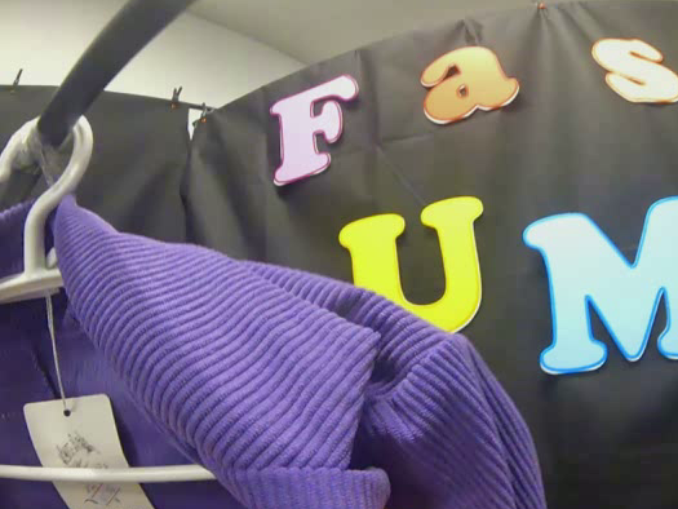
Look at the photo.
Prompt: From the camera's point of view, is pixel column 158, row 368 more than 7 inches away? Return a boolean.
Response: false

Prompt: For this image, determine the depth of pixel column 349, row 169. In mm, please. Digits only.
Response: 992

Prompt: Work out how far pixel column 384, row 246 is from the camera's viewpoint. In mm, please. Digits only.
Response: 894

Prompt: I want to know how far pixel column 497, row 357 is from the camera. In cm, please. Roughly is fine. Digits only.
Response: 67

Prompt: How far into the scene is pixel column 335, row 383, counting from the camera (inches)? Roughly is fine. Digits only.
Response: 5

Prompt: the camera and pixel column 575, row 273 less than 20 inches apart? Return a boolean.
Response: false

